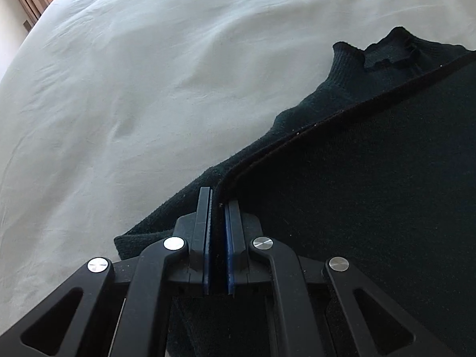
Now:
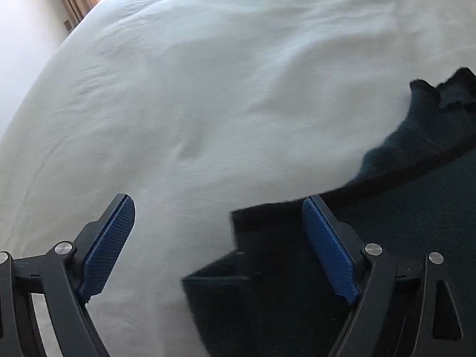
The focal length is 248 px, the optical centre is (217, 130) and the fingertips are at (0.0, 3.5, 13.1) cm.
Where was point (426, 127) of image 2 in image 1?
[347, 86]
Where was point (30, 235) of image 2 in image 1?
[5, 224]
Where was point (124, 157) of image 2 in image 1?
[73, 143]
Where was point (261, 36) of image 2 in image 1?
[195, 17]
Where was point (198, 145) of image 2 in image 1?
[131, 124]
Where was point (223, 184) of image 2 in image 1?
[149, 154]
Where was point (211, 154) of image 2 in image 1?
[142, 130]
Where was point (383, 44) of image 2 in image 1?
[314, 12]
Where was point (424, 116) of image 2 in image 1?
[346, 76]
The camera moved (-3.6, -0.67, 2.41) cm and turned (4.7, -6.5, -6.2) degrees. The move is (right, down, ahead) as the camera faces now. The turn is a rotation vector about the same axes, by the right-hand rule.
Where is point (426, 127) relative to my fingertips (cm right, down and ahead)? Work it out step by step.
Same point in image 1: (347, 86)
Lens distortion: too large to triangulate
Depth ≈ 13.9 cm
Right of the camera ≈ 15.9 cm
Down from the camera ≈ -0.2 cm
From the fingertips = (right, down, depth) - fingertips = (15.9, -0.2, 13.9) - (0.0, 3.5, 13.1) = (15.9, -3.7, 0.8) cm
Between the fingers? no
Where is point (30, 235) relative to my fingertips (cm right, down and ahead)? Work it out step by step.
Same point in image 1: (5, 224)
Lens distortion: too large to triangulate
Depth ≈ 15.3 cm
Right of the camera ≈ -16.1 cm
Down from the camera ≈ 9.0 cm
From the fingertips = (right, down, depth) - fingertips = (-16.1, 9.0, 15.3) - (0.0, 3.5, 13.1) = (-16.1, 5.5, 2.2) cm
Between the fingers? no
